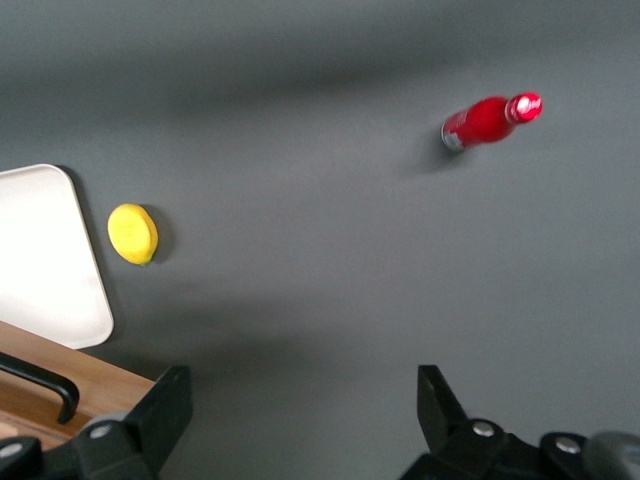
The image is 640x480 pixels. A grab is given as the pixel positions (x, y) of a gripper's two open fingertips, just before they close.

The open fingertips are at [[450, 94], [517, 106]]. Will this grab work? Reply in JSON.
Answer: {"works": false, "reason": "finger_hits_object"}

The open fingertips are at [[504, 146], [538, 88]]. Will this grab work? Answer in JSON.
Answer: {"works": true}

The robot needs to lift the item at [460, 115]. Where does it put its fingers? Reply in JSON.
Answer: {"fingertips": [[500, 91], [514, 137]]}

